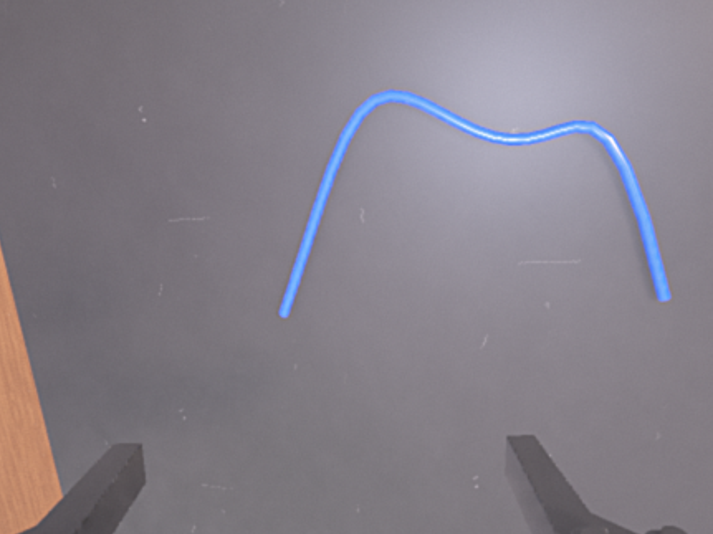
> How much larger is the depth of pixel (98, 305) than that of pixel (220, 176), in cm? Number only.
7.8
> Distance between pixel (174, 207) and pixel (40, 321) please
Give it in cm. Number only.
18.7
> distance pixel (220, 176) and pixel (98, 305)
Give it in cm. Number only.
16.7
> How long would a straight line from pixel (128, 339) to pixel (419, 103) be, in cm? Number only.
30.0
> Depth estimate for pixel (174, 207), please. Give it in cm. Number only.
37.4
